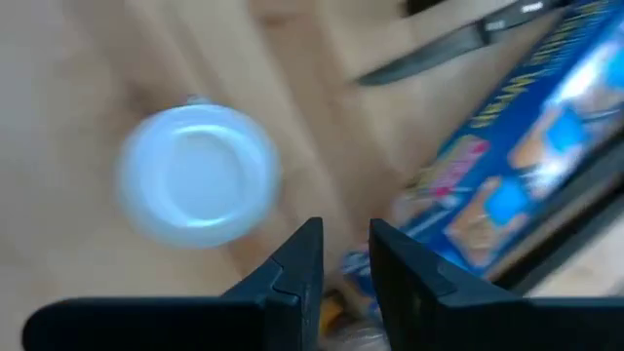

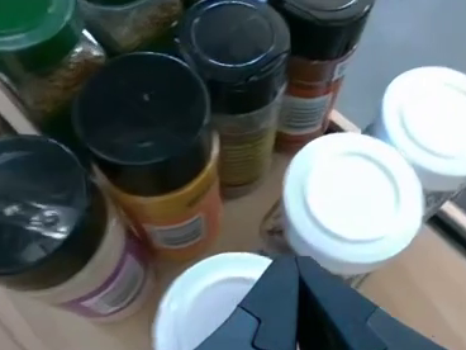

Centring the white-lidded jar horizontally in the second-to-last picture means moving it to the right.
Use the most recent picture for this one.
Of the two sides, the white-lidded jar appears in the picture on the right.
